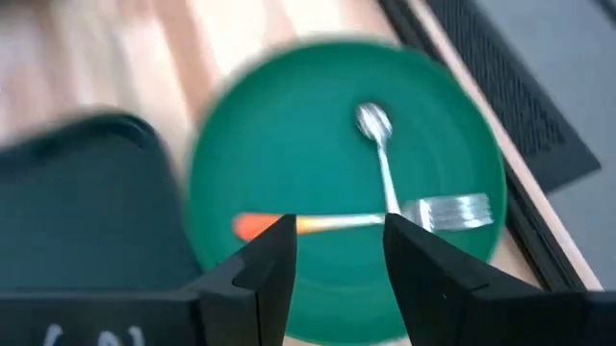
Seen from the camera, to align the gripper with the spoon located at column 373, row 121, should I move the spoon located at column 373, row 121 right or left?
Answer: Left.
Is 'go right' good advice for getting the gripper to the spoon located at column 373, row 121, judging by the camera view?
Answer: Yes.
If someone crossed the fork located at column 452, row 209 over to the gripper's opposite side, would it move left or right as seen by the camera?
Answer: Left.
